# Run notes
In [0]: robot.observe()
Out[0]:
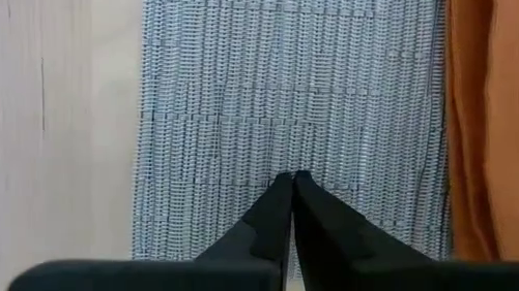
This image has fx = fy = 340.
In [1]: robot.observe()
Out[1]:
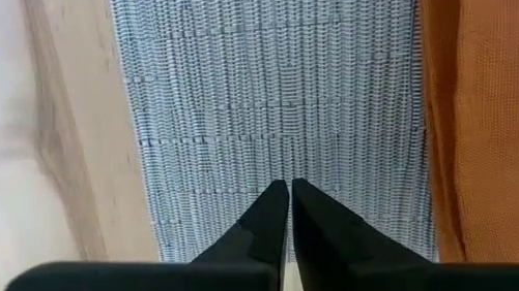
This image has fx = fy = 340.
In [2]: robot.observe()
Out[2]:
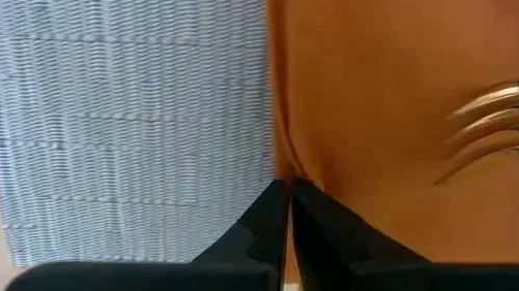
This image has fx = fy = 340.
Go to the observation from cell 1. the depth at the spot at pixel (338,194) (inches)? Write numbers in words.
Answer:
five inches
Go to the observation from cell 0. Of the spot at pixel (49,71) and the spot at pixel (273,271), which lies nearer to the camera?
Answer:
the spot at pixel (273,271)
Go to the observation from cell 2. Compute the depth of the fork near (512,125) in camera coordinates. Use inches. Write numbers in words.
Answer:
four inches
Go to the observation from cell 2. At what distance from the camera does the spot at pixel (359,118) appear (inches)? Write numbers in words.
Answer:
four inches
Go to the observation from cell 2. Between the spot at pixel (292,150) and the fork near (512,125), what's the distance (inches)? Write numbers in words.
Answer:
three inches
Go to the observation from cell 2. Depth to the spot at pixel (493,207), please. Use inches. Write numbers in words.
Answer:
five inches
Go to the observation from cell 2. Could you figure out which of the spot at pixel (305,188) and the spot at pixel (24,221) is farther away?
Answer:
the spot at pixel (24,221)
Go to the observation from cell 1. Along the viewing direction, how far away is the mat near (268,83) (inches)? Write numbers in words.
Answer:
four inches
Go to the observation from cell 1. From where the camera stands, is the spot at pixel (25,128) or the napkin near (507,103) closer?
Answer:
the napkin near (507,103)
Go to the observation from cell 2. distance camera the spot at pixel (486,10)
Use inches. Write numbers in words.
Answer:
four inches
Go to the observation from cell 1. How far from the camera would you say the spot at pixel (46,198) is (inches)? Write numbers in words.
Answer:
six inches
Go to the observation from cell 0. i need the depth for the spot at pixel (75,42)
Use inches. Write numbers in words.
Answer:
three inches
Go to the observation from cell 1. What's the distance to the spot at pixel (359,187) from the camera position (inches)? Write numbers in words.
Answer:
five inches
